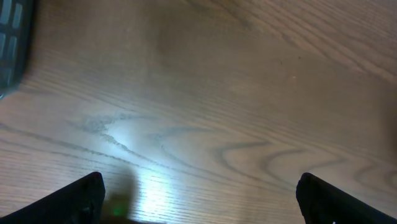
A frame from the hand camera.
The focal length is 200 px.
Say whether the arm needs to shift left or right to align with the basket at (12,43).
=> Left, no doubt.
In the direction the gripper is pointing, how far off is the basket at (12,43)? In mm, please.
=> The basket at (12,43): 167 mm.
